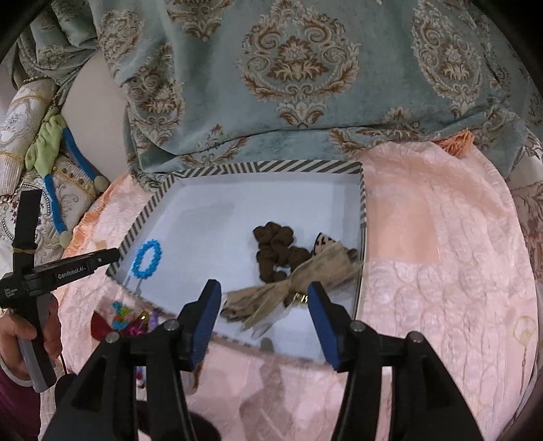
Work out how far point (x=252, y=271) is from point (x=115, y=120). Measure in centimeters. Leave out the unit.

64.4

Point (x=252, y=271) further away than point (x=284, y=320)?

Yes

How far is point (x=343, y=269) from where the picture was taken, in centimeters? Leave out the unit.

16.2

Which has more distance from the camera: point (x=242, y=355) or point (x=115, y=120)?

point (x=115, y=120)

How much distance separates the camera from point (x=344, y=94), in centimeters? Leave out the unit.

26.4

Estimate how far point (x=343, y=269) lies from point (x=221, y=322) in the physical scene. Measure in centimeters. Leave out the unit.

13.2

